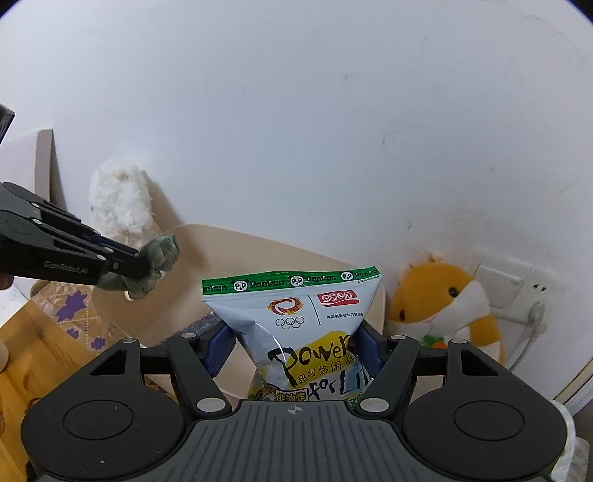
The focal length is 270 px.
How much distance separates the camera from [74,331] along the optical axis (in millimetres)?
325

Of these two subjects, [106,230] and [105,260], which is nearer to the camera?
[105,260]

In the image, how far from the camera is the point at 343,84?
0.770ft

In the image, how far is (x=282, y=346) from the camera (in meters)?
0.112

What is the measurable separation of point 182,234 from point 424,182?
0.324m

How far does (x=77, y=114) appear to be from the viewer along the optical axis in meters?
0.343

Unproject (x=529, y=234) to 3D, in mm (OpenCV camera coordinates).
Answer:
(280, -31, 241)

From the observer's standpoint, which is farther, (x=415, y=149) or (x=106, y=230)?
(x=106, y=230)

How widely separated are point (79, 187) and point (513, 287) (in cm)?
76.7

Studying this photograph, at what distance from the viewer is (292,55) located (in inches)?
9.08

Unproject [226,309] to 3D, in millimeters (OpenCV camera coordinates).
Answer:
(-30, 22, 119)

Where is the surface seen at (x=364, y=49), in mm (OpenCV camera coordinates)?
(69, -207, 208)

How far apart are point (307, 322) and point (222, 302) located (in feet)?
0.128

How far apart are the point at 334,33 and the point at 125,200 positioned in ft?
1.000

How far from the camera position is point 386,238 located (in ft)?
1.013

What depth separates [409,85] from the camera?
21.5cm

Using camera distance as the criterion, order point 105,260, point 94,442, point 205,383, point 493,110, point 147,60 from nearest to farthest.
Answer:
point 94,442 < point 205,383 < point 105,260 < point 493,110 < point 147,60

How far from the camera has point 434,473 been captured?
3.4 centimetres

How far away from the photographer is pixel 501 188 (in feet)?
0.762

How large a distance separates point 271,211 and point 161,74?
0.246 metres

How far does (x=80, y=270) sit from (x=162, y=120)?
0.272 metres

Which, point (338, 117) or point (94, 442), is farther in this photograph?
point (338, 117)

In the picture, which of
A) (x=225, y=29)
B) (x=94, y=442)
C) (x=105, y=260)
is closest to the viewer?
(x=94, y=442)
